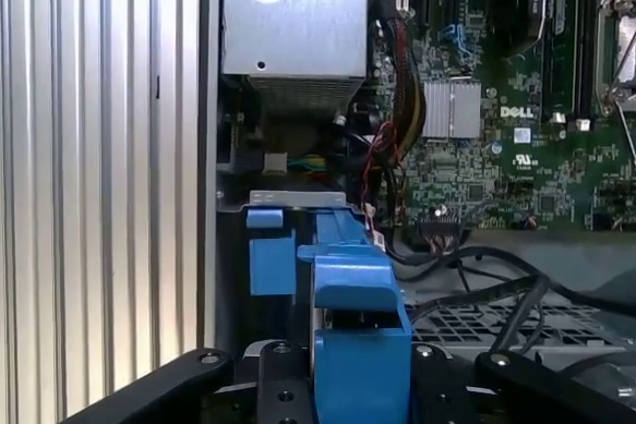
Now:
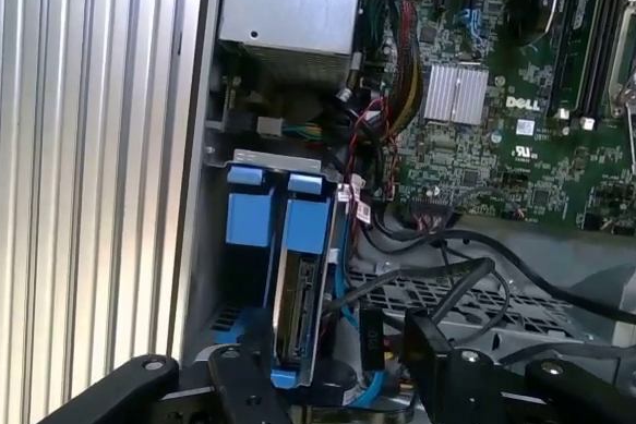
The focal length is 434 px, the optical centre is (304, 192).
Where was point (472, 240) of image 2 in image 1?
[485, 255]
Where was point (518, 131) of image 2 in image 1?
[516, 139]
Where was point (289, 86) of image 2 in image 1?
[282, 119]
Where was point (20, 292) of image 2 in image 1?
[0, 377]
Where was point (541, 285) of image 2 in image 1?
[564, 293]
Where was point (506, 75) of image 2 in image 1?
[497, 86]
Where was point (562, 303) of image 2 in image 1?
[585, 308]
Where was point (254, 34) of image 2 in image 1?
[261, 65]
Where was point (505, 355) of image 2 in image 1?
hidden
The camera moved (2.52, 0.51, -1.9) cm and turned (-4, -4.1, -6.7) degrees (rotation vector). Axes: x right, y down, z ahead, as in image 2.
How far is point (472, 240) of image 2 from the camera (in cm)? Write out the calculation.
Same point in image 1: (485, 255)
Lens distortion: small
Without the rotation = (485, 255) rotated by (4, 4.1, 6.7) degrees = (513, 249)
Shift in x = 513 − 472 = 41 px
Pixels from centre = 513 − 304 = 209 px
Depth = (focal length × move right − pixels from centre × move ahead) ÷ shift = (434 × 2.52 − 209 × (-1.9)) ÷ 41 = (1093.68 − (-397.1)) ÷ 41 = 1490.78 ÷ 41 = 36.4 cm
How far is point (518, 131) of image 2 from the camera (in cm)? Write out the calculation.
Same point in image 1: (516, 139)
Lens distortion: small
Without the rotation = (516, 139) rotated by (4, 4.1, 6.7) degrees = (565, 134)
Shift in x = 565 − 518 = 47 px
Pixels from centre = 565 − 304 = 261 px
Depth = (focal length × move right − pixels from centre × move ahead) ÷ shift = (434 × 2.52 − 261 × (-1.9)) ÷ 47 = (1093.68 − (-495.9)) ÷ 47 = 1589.58 ÷ 47 = 33.8 cm
